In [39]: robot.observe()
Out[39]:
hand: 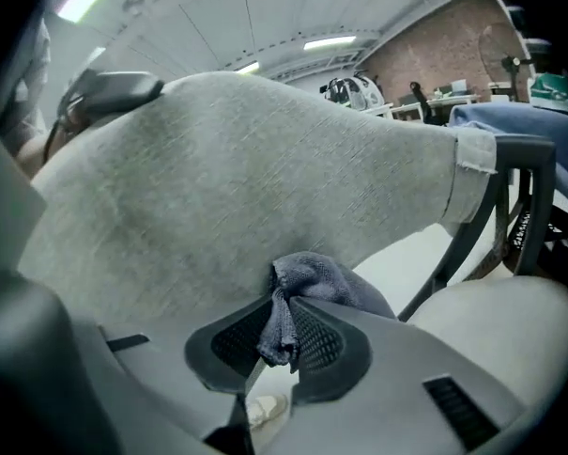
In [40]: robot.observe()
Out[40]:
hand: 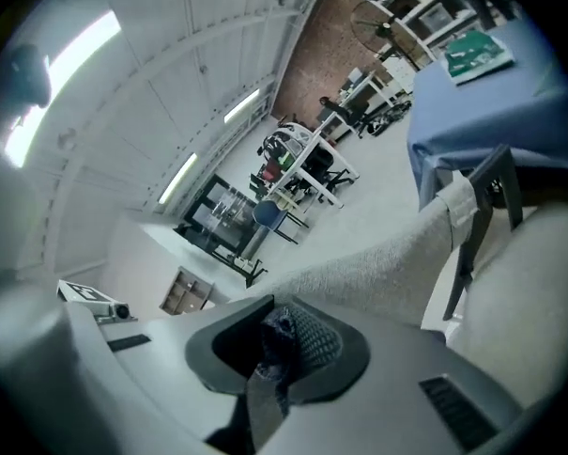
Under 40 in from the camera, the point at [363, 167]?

no

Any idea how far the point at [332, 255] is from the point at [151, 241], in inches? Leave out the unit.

107.6

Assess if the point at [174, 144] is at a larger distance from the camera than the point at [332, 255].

yes

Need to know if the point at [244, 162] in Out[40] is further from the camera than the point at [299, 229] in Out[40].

yes

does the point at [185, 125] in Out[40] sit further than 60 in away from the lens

yes

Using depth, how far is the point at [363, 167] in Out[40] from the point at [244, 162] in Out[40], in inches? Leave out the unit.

154.0

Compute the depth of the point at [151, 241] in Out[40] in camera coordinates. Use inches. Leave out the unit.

72.9

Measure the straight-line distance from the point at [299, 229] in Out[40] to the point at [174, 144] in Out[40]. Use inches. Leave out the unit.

116.4

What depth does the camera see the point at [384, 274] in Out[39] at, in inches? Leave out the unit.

23.6

